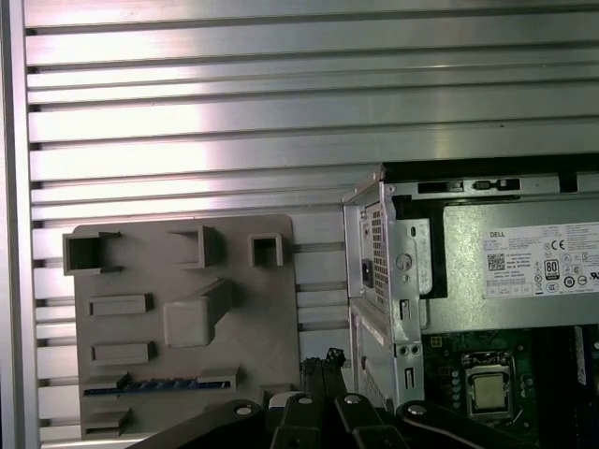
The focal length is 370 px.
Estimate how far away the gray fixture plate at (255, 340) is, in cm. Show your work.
True span: about 21.6 cm
Edge pixels: (77, 330), (296, 318)
Apparent span = sqrt((296 - 77)^2 + (330 - 318)^2) = 219 px
Distance from the camera = focal length * true span / apparent span = 370 * 21.6 / 219 = 36.5 cm
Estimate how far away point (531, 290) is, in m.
0.221
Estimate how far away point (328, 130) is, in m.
0.381
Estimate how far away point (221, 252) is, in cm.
36.9
